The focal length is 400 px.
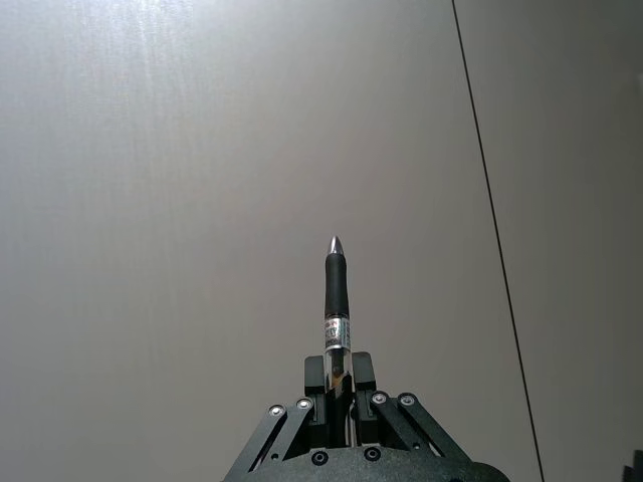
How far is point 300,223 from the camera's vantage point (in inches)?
16.02

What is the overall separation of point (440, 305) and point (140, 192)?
34.1cm

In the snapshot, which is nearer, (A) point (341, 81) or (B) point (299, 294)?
(B) point (299, 294)

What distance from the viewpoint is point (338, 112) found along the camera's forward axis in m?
0.443

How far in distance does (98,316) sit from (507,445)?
469 millimetres

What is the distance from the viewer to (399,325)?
0.433 metres

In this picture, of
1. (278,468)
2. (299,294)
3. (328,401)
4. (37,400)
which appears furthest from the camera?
(299,294)

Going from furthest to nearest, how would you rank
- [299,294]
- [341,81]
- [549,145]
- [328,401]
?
[549,145] > [341,81] > [299,294] > [328,401]

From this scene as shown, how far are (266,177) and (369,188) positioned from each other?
0.118 m

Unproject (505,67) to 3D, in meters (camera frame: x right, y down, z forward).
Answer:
(0.259, -0.238, 0.558)

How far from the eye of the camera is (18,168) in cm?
31.7

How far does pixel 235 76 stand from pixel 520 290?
434mm

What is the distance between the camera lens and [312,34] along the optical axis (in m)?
0.446

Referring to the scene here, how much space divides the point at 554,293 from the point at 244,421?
0.438m

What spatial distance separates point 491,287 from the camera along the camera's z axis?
49.7 centimetres

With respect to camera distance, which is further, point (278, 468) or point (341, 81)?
point (341, 81)

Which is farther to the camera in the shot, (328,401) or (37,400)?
(37,400)

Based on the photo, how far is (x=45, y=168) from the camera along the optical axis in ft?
1.069

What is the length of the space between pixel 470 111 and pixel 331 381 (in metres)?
0.466

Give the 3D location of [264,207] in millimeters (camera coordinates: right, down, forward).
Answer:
(-58, -28, 395)

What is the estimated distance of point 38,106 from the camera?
33.2 cm

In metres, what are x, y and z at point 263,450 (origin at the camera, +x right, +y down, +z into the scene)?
(-0.020, 0.072, 0.132)

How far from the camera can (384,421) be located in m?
0.140
